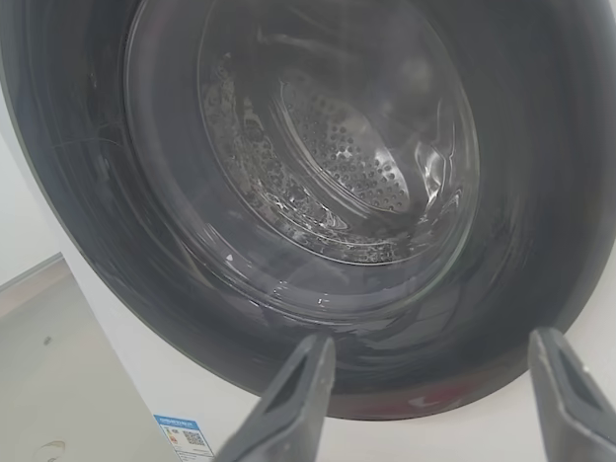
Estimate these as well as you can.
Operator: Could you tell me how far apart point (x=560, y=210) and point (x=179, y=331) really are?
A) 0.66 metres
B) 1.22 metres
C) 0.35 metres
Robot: C) 0.35 metres
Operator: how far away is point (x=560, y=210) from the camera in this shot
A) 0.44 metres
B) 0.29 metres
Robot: B) 0.29 metres
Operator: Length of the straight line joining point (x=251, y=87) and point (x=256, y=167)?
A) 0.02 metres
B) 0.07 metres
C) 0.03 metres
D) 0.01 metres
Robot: B) 0.07 metres
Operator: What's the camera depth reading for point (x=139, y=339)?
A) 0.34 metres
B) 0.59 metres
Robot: B) 0.59 metres
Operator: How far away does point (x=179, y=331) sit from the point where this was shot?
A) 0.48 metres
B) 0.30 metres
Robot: A) 0.48 metres
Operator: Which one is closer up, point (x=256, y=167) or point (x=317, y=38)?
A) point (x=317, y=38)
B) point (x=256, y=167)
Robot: A) point (x=317, y=38)
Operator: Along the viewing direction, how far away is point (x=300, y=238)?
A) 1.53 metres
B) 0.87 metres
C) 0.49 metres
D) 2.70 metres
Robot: C) 0.49 metres
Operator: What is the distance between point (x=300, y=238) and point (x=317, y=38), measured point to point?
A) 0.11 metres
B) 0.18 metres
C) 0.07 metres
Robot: B) 0.18 metres
